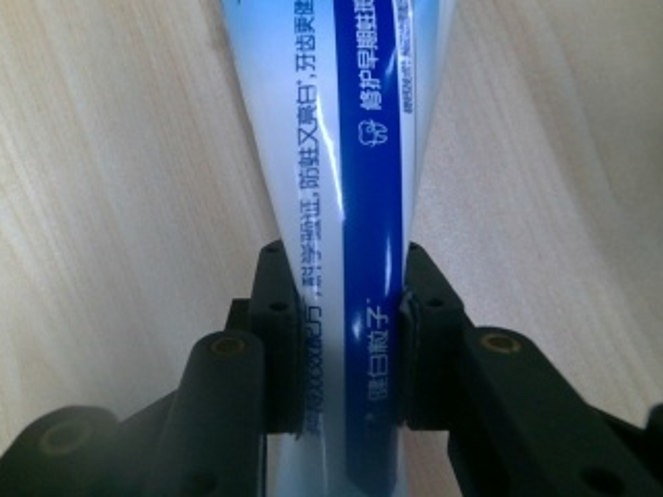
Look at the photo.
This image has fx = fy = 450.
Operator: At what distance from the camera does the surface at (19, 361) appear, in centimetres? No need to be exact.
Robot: 12 centimetres or so.
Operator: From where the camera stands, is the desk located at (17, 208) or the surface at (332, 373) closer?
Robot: The surface at (332, 373), I think.
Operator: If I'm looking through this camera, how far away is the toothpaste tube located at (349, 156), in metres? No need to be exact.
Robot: About 0.08 metres.
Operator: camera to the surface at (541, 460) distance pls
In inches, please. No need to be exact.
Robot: About 2 inches.
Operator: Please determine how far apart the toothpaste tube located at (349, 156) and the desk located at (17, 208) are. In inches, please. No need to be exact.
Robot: Roughly 4 inches in a straight line.
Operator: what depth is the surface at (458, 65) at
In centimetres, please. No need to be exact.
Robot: 12 centimetres.
